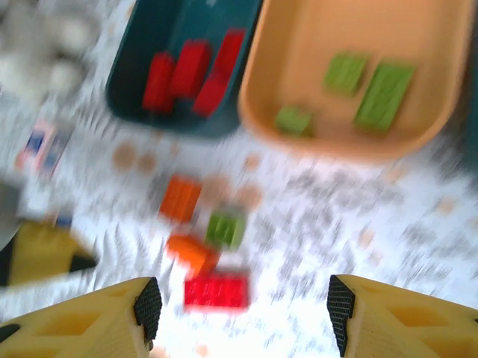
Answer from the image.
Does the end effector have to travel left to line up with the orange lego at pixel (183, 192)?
yes
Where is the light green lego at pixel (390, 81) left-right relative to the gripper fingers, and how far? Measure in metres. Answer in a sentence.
In the left-right direction, the light green lego at pixel (390, 81) is displaced from the claw by 0.137 m right.
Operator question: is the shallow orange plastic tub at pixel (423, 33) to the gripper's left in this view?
no
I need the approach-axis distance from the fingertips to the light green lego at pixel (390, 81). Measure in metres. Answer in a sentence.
Ignoring sideways offset, the light green lego at pixel (390, 81) is ahead of the fingertips along the tool axis by 0.207 m.
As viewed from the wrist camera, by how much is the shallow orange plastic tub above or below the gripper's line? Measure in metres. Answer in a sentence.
Seen from the wrist camera, the shallow orange plastic tub sits off the gripper axis vertically, at 0.081 m up.
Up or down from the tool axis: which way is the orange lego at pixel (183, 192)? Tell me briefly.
It's down in the gripper's frame.
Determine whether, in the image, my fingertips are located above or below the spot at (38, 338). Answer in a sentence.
In the image, the fingertips are above the spot at (38, 338).
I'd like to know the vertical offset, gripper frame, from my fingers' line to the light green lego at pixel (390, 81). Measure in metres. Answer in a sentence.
Relative to where the jaws point in the wrist view, the light green lego at pixel (390, 81) is 0.041 m up.
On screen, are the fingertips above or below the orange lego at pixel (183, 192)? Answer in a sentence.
The fingertips appear below the orange lego at pixel (183, 192) in the camera image.
